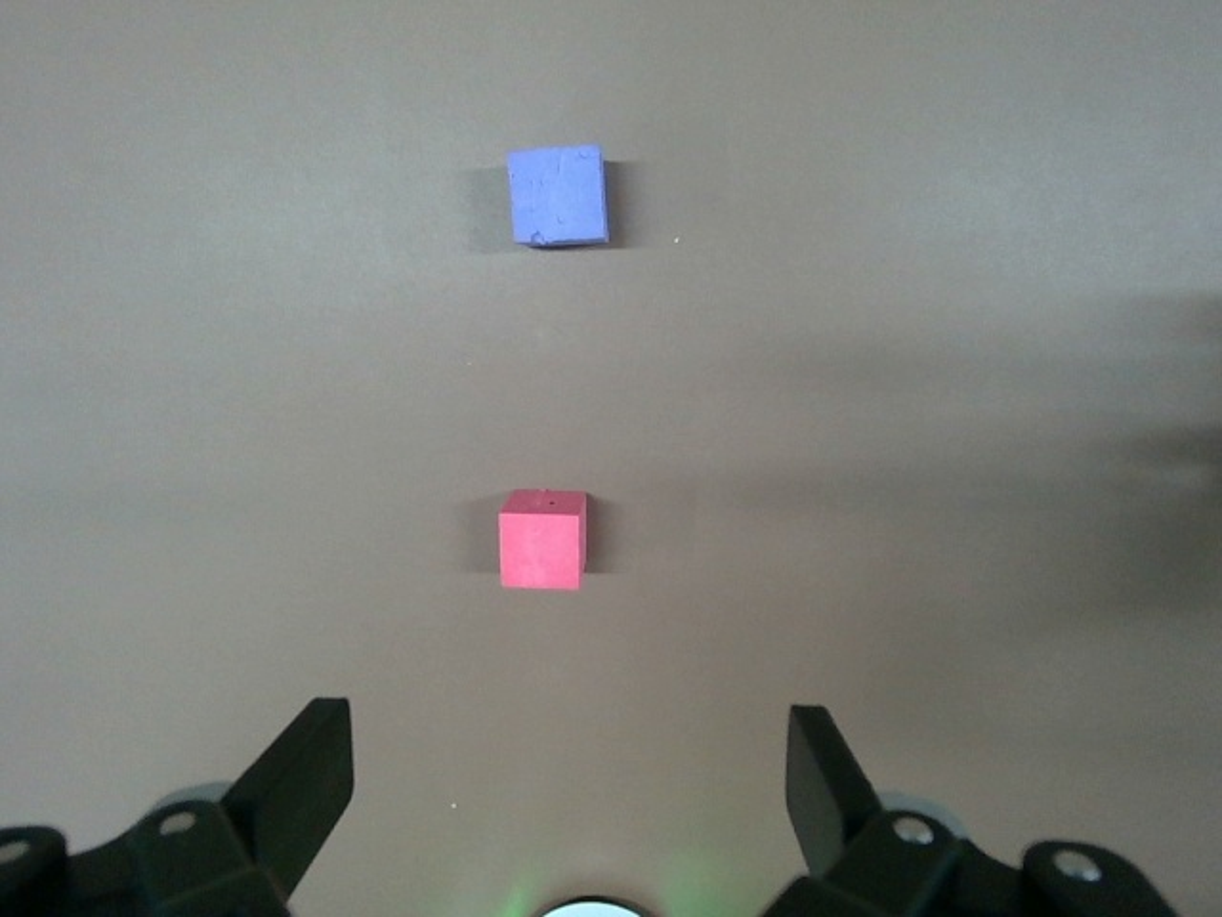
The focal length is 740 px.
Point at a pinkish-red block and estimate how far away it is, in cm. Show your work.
Position in the image: (541, 520)
Edge pixels: (540, 586), (543, 489)
Span in pixels = √((543 - 540)² + (586 - 489)²) = 97 px
Physical span ≈ 7.8 cm
Distance from the camera = focal length · physical span / span in pixels = 740 · 7.8 / 97 = 59.5 cm
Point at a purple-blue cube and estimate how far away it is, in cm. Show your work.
Position in the image: (558, 182)
Edge pixels: (554, 147), (561, 246)
Span in pixels = √((561 - 554)² + (246 - 147)²) = 99 px
Physical span ≈ 6.3 cm
Distance from the camera = focal length · physical span / span in pixels = 740 · 6.3 / 99 = 47.1 cm
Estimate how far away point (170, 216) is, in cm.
55.5
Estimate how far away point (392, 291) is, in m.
0.563
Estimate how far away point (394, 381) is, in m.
0.580
